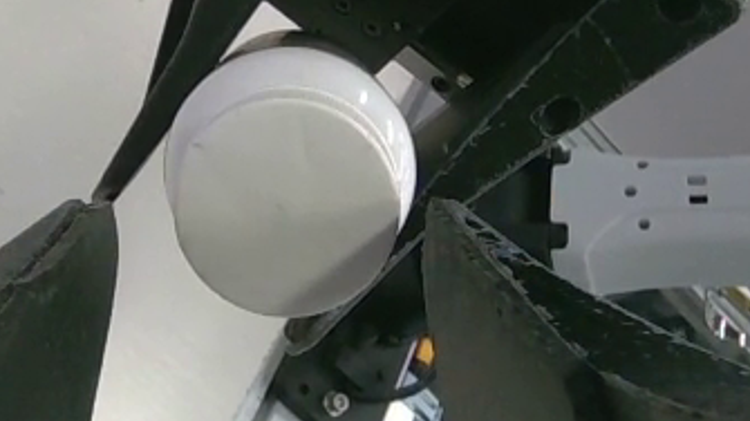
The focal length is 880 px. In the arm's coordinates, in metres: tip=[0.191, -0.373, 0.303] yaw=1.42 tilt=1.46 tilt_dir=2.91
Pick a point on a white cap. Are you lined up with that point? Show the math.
White cap: pixel (292, 173)
Going straight down, the gripper lands at: (265, 215)
Offset right in the picture ~ 0.001 m
Offset up in the picture ~ 0.006 m
Picture right, in the arm's axes = (cos(yaw), sin(yaw)) = (cos(1.42), sin(1.42)) = (0.150, 0.989)
Picture up, in the arm's axes = (-sin(yaw), cos(yaw)) = (-0.989, 0.150)
Move = offset right * picture right + offset up * picture up = 0.001 * (0.150, 0.989) + 0.006 * (-0.989, 0.150) = (-0.006, 0.002) m
New position = tip + move = (0.191, -0.373) + (-0.006, 0.002) = (0.185, -0.371) m
Distance to move = sqrt((-0.006)**2 + 0.002**2) = 0.006 m
Lined up (within 0.02 m)? 0.006 < 0.02, so yes
